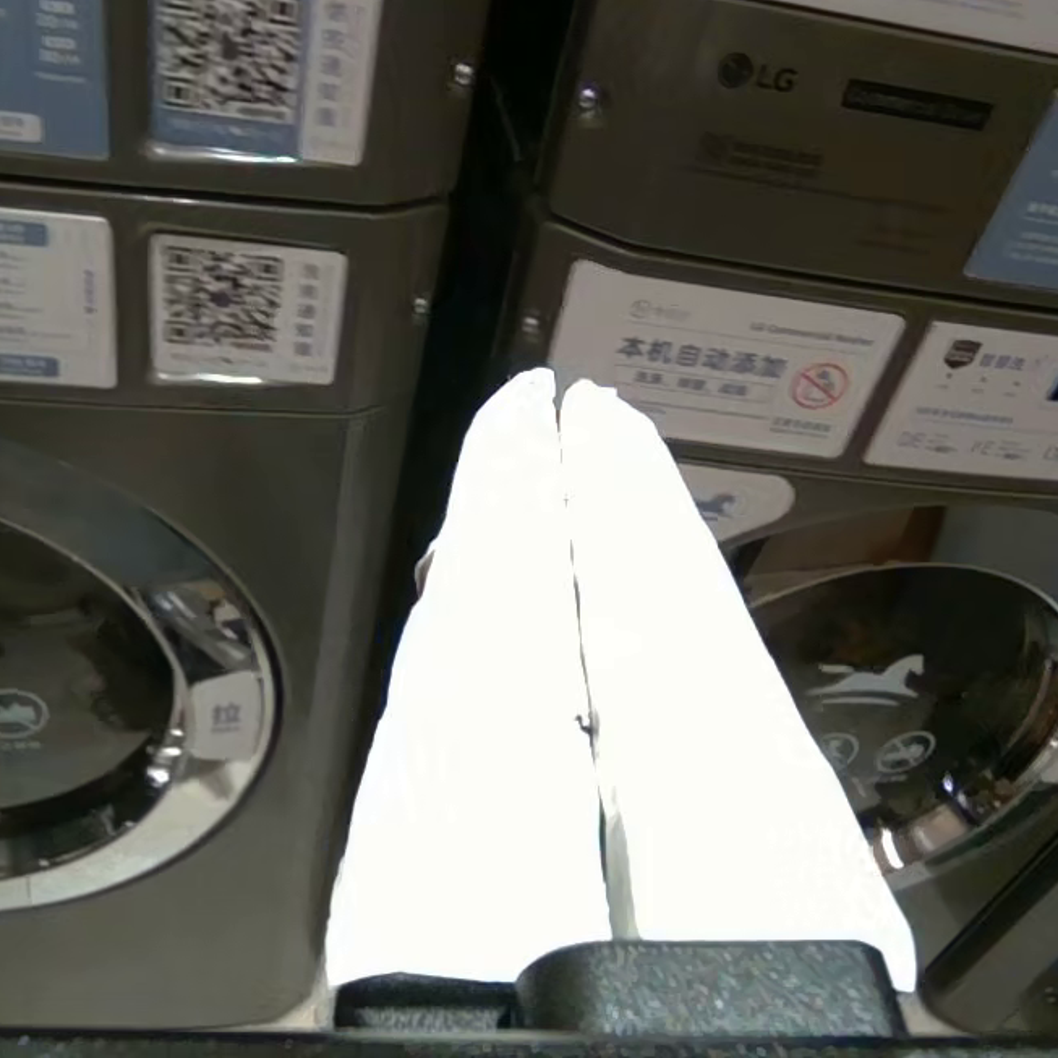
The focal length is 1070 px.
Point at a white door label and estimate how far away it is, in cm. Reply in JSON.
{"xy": [750, 371], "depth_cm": 61.7}
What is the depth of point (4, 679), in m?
0.77
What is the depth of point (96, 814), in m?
0.86
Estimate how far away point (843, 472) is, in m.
0.67
